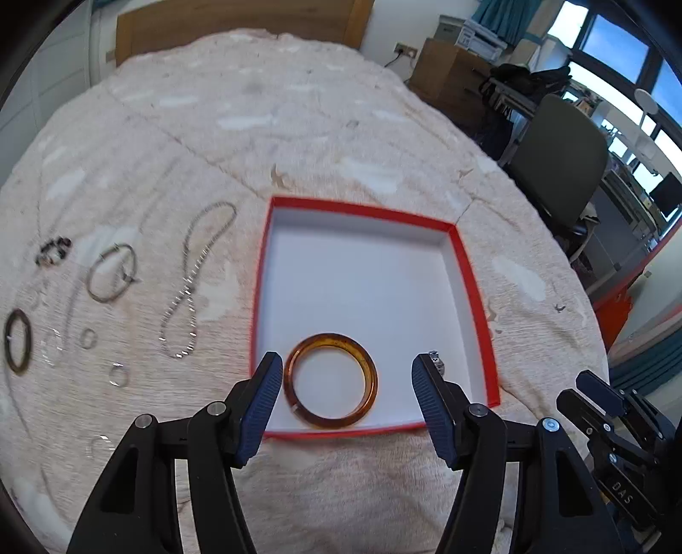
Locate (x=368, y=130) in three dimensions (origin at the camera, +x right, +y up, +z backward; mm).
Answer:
(45, 329, -468)

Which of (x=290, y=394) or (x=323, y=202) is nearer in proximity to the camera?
(x=290, y=394)

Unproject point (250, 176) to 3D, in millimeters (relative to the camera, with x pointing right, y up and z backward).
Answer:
(-123, 146, -298)

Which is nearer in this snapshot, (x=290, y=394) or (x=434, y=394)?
(x=434, y=394)

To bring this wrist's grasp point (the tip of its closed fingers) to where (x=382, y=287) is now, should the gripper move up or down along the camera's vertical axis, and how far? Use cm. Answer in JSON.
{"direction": "up", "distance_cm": 3.8}

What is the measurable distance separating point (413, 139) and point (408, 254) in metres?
0.348

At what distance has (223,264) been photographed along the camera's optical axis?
225 mm

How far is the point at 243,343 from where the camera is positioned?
0.639ft

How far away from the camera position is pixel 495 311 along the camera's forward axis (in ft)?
0.894

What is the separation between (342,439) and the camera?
172mm

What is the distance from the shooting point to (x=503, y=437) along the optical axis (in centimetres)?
5.8

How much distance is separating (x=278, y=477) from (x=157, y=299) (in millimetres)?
179

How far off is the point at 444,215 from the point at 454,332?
180 mm

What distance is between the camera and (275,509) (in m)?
0.132

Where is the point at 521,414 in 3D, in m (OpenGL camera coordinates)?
(0.186, -0.132, -0.211)

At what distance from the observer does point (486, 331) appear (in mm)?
231

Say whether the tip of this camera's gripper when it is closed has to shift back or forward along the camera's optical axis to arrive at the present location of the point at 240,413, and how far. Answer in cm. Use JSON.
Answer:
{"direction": "back", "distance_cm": 5.8}

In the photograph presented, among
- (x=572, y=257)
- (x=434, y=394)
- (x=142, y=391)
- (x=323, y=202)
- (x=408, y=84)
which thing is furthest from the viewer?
(x=408, y=84)

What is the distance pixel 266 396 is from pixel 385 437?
0.129 meters

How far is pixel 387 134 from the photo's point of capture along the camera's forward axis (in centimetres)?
47.1

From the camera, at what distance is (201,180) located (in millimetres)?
279

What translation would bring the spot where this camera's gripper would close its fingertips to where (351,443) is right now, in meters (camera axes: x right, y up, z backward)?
(0.004, -0.079, -0.041)

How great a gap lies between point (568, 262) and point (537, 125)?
2.526ft

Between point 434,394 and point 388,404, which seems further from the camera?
point 388,404

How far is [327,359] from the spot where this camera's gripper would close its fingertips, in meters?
0.084

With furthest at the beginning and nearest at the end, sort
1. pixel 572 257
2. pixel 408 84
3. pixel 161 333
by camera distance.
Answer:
1. pixel 408 84
2. pixel 572 257
3. pixel 161 333

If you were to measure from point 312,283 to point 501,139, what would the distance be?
5.799 ft
